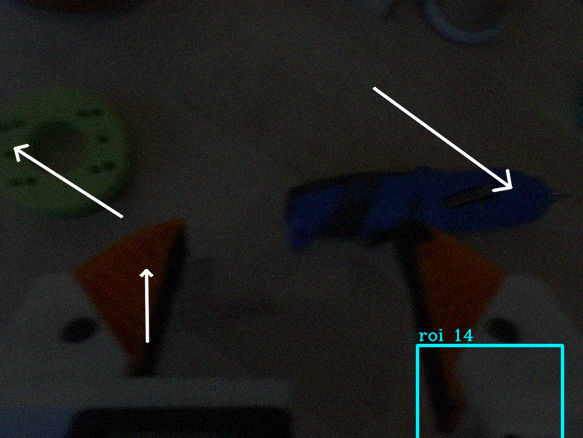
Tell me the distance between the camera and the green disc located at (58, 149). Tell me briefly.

It's about 304 millimetres away.

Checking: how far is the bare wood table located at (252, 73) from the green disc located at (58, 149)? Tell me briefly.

Somewhere around 153 millimetres.

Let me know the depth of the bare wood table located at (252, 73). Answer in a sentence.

The bare wood table located at (252, 73) sits about 347 millimetres away.

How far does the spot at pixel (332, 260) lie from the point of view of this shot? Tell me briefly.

330 millimetres.

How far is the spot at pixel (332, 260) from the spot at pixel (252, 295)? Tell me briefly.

roughly 64 millimetres

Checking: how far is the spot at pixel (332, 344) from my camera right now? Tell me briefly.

About 318 millimetres from the camera.

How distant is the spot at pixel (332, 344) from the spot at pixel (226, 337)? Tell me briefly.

Approximately 75 millimetres.

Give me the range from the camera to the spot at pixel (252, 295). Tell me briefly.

It's 313 millimetres away.

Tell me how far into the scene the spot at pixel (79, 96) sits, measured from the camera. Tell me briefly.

Close to 296 millimetres.

